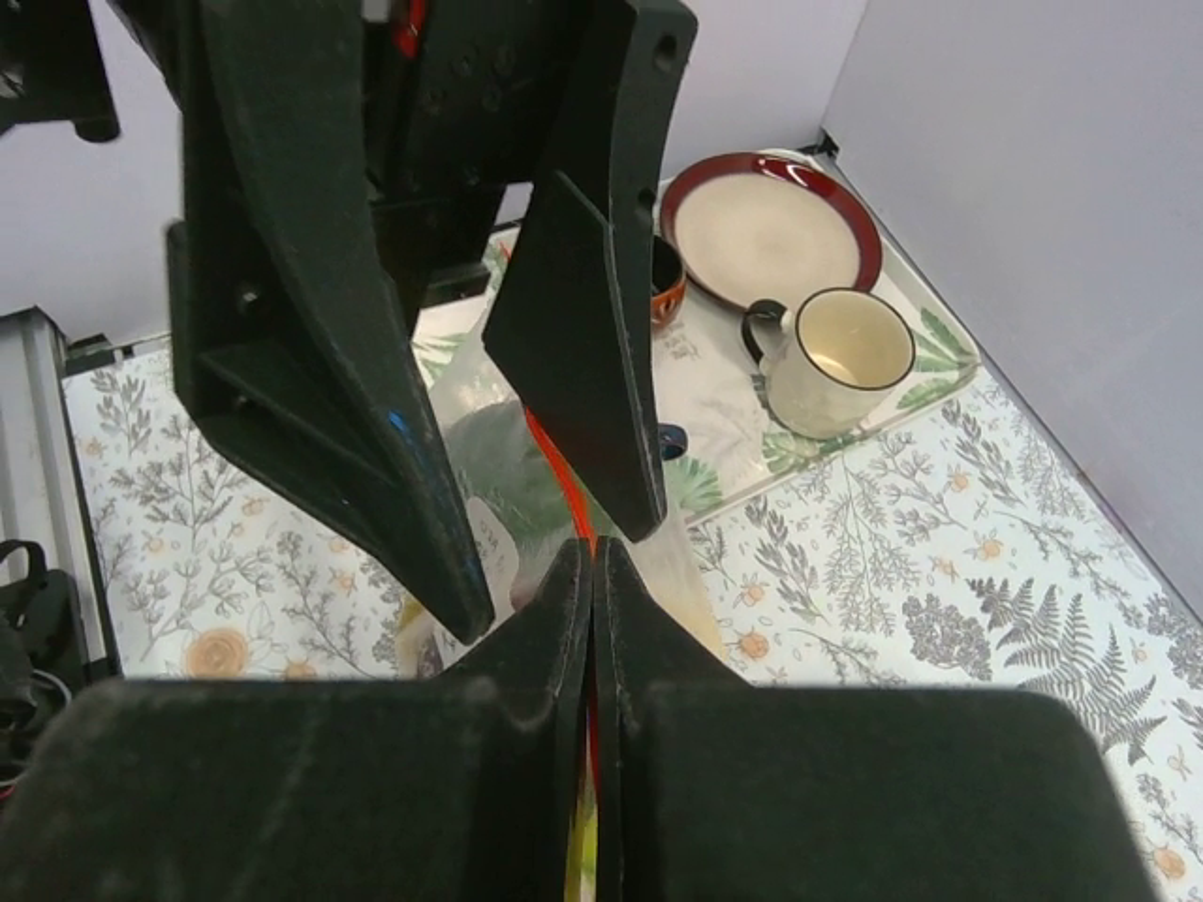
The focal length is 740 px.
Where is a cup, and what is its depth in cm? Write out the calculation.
Position in the image: (846, 348)
Opposite edges: (767, 380), (907, 326)
Size in the image = √((907 - 767)² + (380 - 326)²) = 150 px
Real size ≈ 10.8 cm
Distance from the camera = focal length × real size / size in the image = 740 × 10.8 / 150 = 53.3 cm
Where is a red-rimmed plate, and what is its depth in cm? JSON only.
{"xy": [762, 226], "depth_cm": 67.9}
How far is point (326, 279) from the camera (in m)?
0.117
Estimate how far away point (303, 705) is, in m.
0.033
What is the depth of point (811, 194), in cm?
70.2
